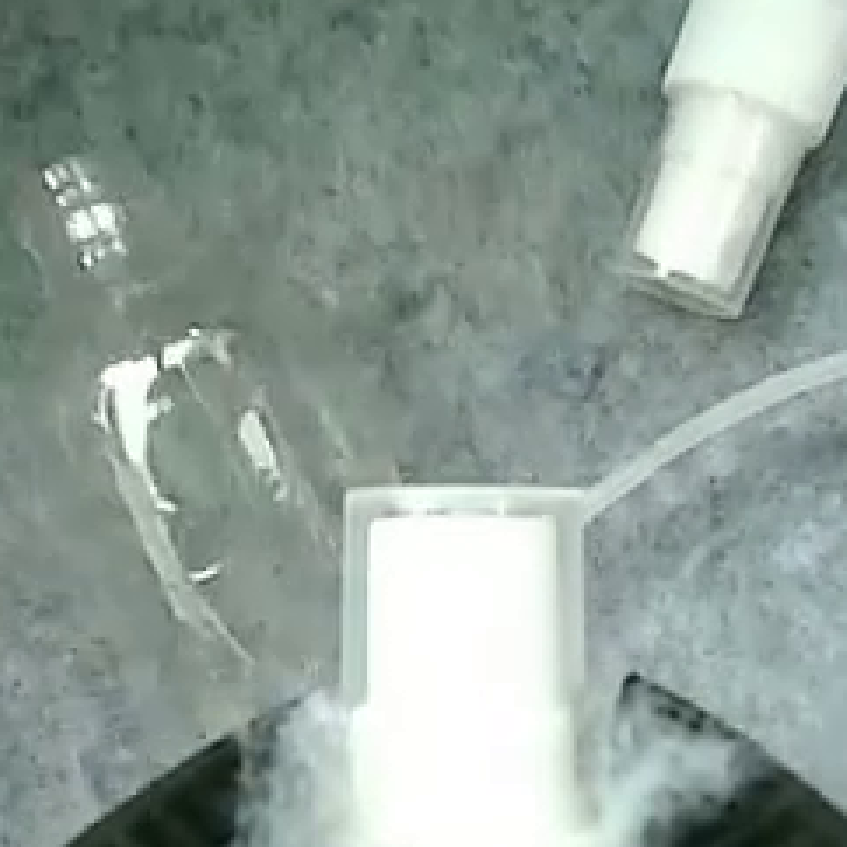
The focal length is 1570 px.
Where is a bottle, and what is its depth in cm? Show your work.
Pixel: (215, 446)
Endpoints: (64, 458), (368, 408)
Size in the image = √((368 − 64)² + (458 − 408)²) = 308 px
True size ≈ 4.6 cm
Distance = focal length × true size / size in the image = 1570 × 4.6 / 308 = 23.4 cm
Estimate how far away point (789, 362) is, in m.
0.22
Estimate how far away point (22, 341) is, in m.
0.23
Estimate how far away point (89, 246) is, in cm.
23.4
